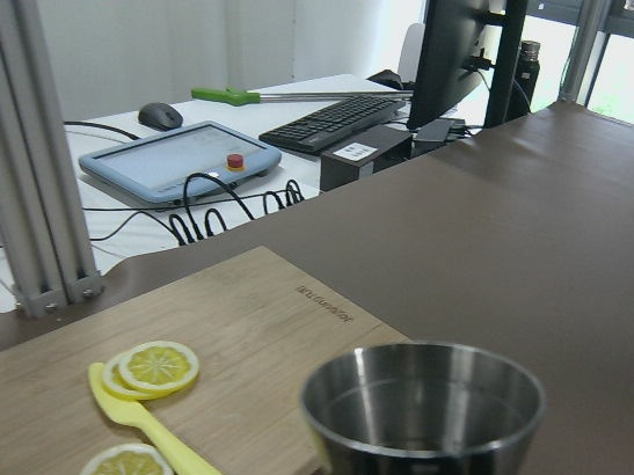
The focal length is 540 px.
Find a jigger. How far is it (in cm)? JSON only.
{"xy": [423, 428], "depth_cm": 16.8}
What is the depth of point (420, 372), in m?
0.170
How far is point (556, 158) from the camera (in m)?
0.985
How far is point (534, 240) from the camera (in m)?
0.711
